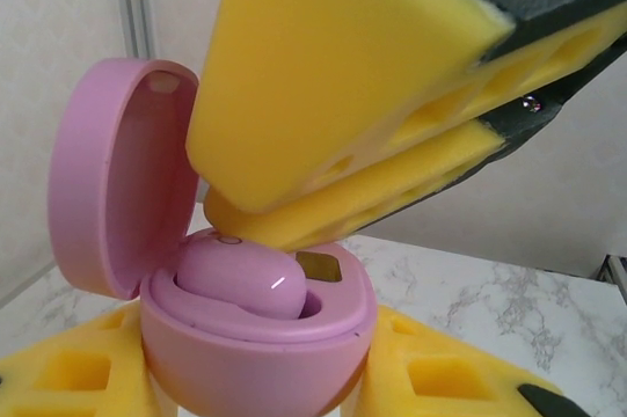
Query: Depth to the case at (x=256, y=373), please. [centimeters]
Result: 5.9cm
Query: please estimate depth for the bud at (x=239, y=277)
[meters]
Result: 0.067m
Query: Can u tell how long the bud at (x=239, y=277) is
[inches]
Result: 0.8in
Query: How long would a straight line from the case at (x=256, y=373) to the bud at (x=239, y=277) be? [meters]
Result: 0.014m
